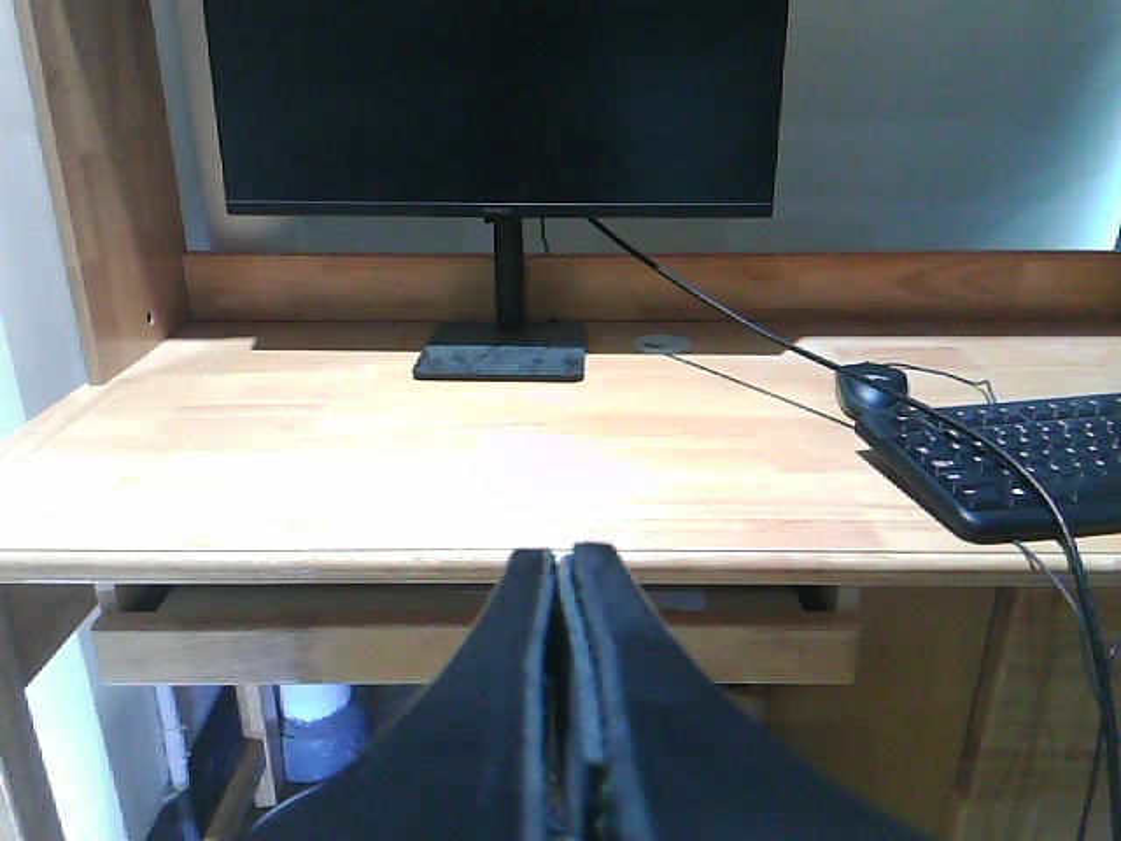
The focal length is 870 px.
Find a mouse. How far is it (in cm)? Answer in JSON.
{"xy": [867, 393], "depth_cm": 76.1}
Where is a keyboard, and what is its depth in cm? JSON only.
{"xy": [976, 480], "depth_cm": 60.0}
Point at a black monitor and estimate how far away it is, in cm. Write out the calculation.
Position in the image: (494, 106)
Endpoints: (225, 188), (775, 188)
Size in pixels = 775 - 225 = 550 px
Physical size ~ 53.0 cm
Distance from the camera = focal length * physical size / size in pixels = 870 * 53.0 / 550 = 83.8 cm
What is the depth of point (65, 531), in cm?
59.2
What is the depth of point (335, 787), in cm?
6.8
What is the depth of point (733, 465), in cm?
68.5
